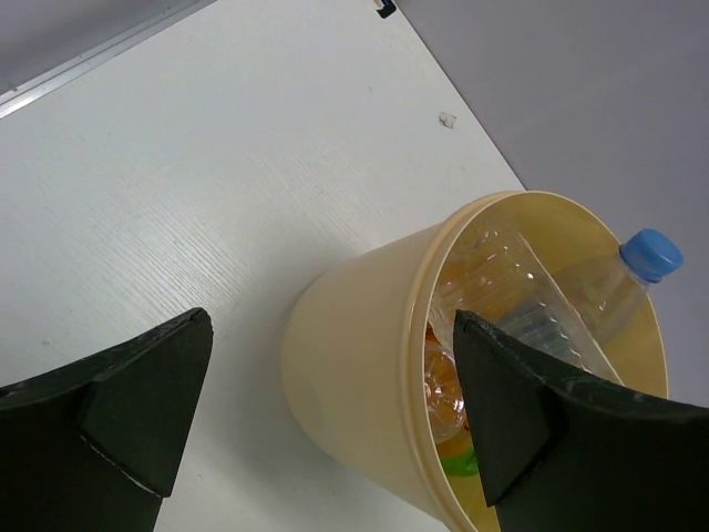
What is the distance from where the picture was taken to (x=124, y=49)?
0.403 m

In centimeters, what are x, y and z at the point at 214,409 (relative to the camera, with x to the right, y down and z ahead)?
(-12.0, 12.7, 39.4)

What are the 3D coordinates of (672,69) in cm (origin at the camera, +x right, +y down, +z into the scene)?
(33.8, -20.8, 44.6)

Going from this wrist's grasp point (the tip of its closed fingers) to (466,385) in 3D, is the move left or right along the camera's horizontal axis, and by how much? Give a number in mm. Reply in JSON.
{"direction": "right", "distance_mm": 42}

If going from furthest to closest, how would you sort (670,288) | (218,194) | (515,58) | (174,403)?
(670,288) → (515,58) → (218,194) → (174,403)

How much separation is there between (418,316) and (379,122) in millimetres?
371

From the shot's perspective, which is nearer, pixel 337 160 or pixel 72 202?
pixel 72 202

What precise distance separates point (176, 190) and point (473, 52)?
413 mm

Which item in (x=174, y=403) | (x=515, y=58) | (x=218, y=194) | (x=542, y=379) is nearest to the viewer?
(x=542, y=379)

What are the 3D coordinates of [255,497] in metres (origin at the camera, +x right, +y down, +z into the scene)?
(-0.084, 0.211, 0.401)

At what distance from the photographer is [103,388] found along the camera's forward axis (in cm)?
8.3

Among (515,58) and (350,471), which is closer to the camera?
(350,471)

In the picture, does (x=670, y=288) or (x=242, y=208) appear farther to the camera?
(x=670, y=288)

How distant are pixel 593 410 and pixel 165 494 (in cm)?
10.5

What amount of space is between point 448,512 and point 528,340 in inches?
6.28

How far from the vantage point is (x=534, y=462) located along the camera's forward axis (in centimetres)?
8.5

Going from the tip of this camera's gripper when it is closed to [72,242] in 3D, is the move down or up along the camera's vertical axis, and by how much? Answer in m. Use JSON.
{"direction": "up", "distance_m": 0.040}

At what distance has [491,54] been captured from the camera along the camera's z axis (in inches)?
21.57

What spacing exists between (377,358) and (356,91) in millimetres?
382

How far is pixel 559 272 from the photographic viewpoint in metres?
0.372

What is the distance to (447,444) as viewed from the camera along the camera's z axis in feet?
1.081

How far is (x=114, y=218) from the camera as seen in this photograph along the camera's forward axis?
1.232ft

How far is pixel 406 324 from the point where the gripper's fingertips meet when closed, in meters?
0.085

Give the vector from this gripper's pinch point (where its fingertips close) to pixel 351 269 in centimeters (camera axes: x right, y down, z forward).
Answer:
(1.0, -1.7, 20.6)

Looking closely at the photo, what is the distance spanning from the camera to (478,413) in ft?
0.397

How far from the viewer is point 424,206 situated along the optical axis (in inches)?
21.70

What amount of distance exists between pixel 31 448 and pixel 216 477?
1.200 ft
